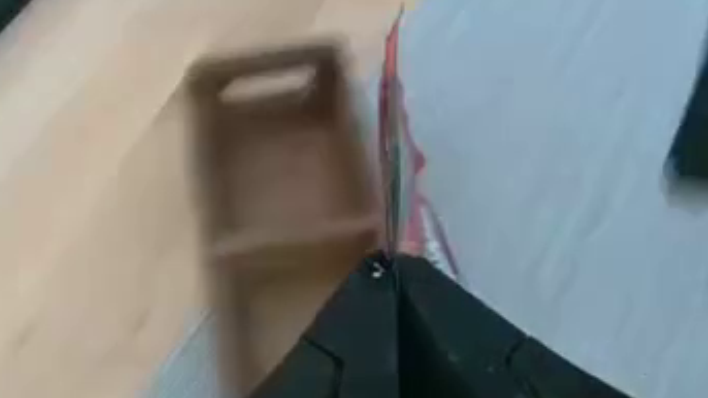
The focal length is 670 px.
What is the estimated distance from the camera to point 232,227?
0.31 m

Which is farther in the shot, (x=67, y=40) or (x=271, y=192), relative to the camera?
(x=67, y=40)

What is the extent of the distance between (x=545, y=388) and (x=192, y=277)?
259mm

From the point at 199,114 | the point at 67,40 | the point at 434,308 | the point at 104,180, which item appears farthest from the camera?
the point at 67,40

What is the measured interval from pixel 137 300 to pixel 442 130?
172 mm

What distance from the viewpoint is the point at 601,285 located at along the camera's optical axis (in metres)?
0.31

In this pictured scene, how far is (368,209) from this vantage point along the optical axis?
1.047ft

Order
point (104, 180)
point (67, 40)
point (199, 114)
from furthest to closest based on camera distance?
point (67, 40)
point (104, 180)
point (199, 114)

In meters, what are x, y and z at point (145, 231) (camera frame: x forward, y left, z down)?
(0.316, 0.100, 0.016)

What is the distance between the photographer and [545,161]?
0.34 metres

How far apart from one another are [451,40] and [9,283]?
260mm

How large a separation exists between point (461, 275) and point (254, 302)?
95 mm

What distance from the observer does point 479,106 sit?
14.07 inches

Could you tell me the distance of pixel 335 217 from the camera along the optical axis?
12.60 inches

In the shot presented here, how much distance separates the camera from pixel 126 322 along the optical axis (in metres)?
0.30

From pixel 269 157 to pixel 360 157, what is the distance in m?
0.04

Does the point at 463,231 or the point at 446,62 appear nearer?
the point at 463,231

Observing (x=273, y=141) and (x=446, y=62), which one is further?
(x=446, y=62)

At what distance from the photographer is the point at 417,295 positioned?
0.09 meters

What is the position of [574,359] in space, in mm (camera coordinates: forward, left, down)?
(298, -95, 69)

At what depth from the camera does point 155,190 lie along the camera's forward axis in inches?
12.87

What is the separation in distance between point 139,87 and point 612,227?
252 mm

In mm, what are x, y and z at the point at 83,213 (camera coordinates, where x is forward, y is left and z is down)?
(319, 131, 7)
